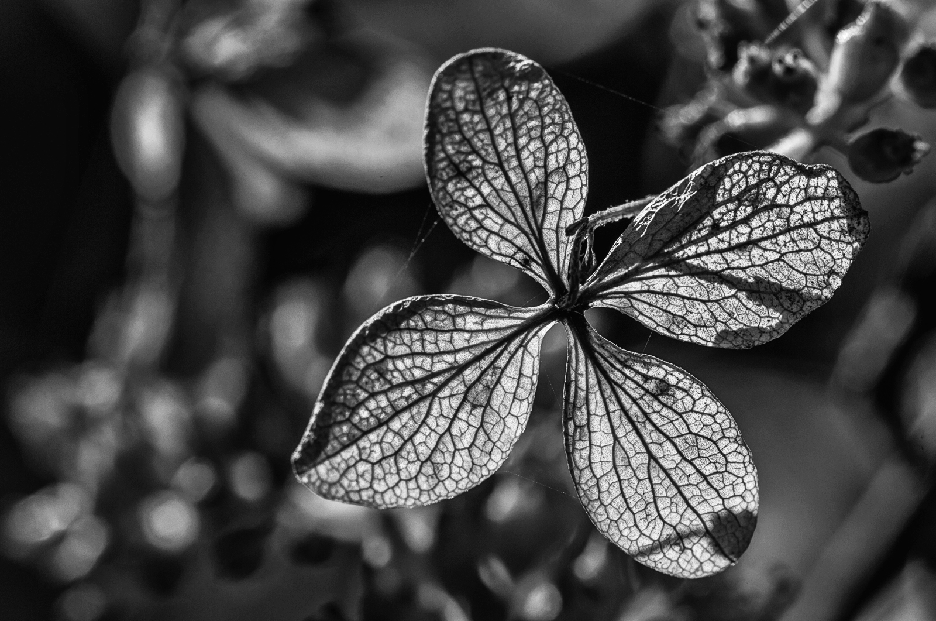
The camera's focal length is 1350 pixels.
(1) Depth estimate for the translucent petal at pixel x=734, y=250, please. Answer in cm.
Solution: Around 7.2 cm.
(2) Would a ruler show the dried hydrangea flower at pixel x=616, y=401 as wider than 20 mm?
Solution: Yes.
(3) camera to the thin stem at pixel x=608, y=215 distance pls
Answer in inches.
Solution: Around 3.0 in.
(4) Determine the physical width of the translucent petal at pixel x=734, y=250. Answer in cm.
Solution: Around 1.0 cm.
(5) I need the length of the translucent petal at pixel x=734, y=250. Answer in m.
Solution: Around 0.016 m.
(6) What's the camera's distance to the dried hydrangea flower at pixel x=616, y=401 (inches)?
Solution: Around 3.0 in.
